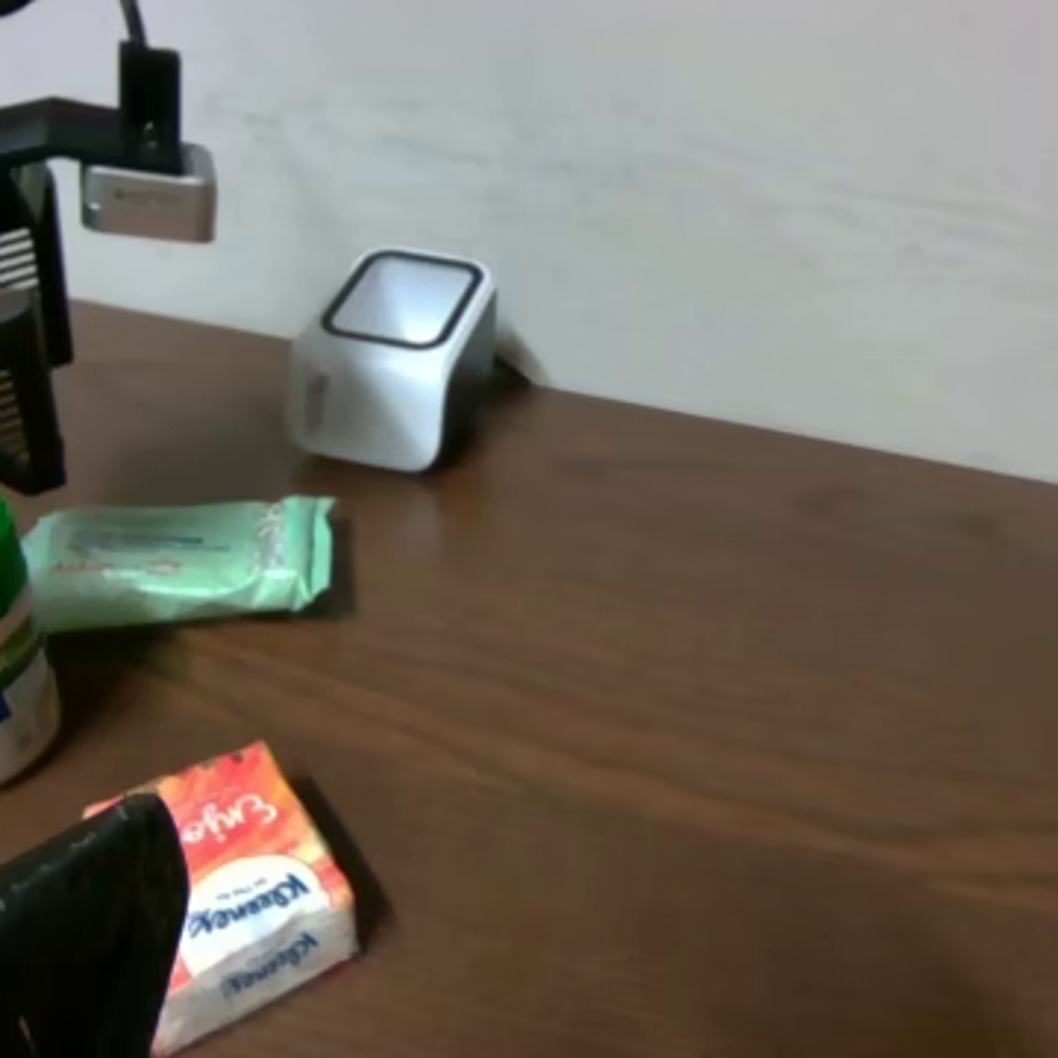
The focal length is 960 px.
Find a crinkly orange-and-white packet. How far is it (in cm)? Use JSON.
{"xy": [268, 930], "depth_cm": 23.6}
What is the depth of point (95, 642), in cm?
36.4
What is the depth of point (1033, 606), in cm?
46.6
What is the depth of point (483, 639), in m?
0.39
